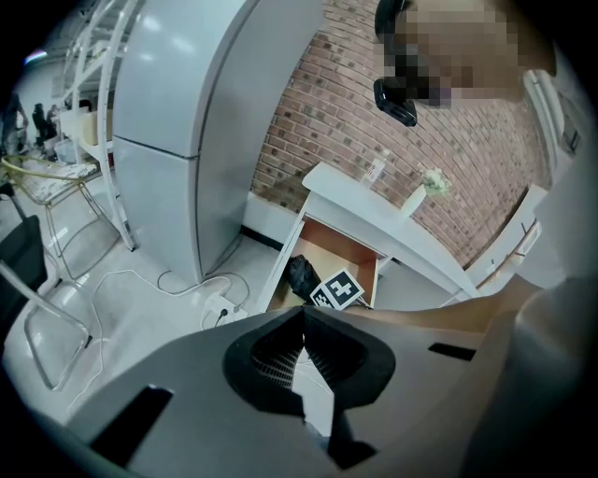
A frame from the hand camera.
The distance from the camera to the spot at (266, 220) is 100.7 cm.
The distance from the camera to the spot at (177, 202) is 35.4 cm.
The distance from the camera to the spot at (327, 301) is 25.3 cm.
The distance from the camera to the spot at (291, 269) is 38.2 cm.
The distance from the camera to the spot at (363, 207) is 36.3 cm.
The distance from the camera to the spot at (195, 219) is 43.8 cm.
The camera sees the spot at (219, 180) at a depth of 47.8 cm.
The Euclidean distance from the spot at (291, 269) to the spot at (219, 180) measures 43.5 cm.
